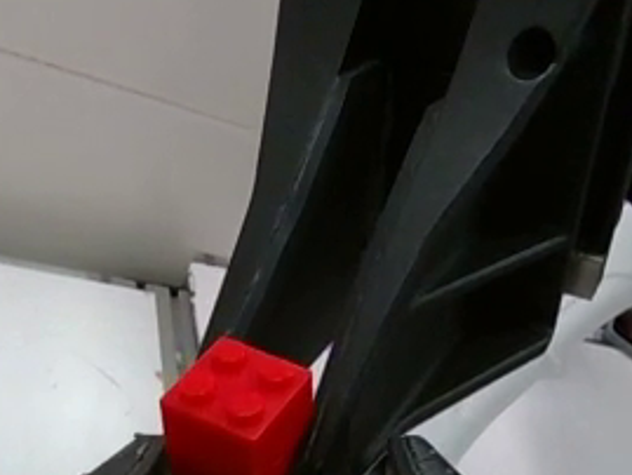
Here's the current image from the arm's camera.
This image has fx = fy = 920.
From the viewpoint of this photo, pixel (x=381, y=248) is 0.14 metres away.
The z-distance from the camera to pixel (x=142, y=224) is 0.78 metres.
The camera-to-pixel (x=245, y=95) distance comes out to 0.72 metres.
